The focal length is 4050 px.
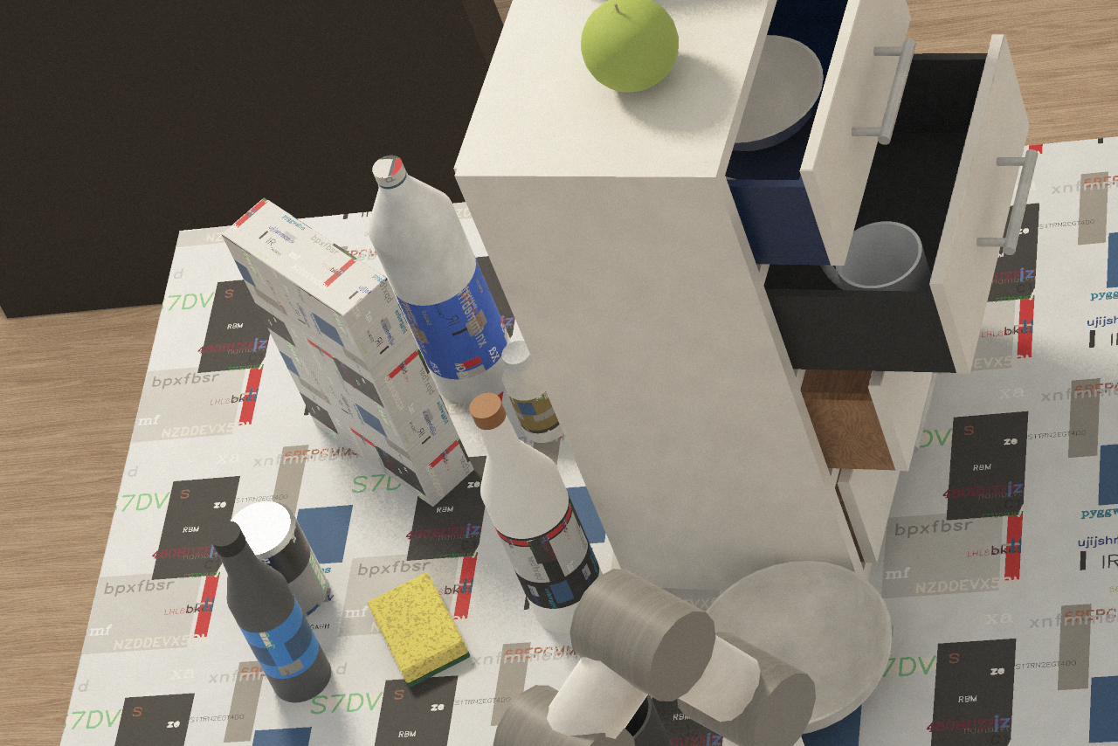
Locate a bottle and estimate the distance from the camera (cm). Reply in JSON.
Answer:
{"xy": [271, 619], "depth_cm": 383.0}

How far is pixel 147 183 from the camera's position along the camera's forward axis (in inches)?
205.17

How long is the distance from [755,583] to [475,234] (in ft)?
2.098

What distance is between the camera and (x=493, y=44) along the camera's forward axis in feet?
16.401

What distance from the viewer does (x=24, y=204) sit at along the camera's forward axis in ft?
17.299

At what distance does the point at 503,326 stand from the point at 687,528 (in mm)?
393

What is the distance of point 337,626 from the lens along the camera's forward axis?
13.035ft

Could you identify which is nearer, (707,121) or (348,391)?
(707,121)

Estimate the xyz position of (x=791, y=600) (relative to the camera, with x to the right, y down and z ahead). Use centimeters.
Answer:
(21.9, 21.4, 381.2)

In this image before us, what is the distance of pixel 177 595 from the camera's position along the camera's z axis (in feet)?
13.308

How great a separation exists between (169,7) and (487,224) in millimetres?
1527

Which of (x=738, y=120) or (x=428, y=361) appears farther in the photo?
(x=428, y=361)

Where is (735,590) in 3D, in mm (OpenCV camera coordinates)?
(166, 204, 3801)

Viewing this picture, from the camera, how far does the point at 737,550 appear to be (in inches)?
150.16

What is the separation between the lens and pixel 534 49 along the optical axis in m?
3.554

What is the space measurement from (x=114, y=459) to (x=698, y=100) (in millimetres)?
1942

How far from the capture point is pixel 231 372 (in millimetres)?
4237

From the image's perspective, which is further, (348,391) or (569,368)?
(348,391)
